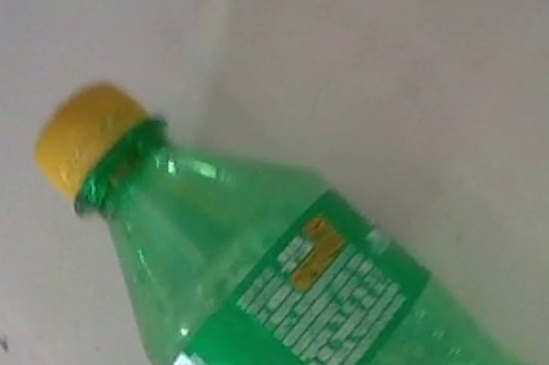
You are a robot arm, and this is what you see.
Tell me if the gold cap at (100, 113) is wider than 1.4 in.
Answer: no
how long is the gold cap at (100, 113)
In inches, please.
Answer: Around 1.0 in long.
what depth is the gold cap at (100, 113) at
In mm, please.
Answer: Its depth is about 178 mm.
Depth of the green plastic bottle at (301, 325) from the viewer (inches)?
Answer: Roughly 6.1 in from the viewpoint.
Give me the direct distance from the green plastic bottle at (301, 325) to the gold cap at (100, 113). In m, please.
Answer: They're about 0.071 m apart.
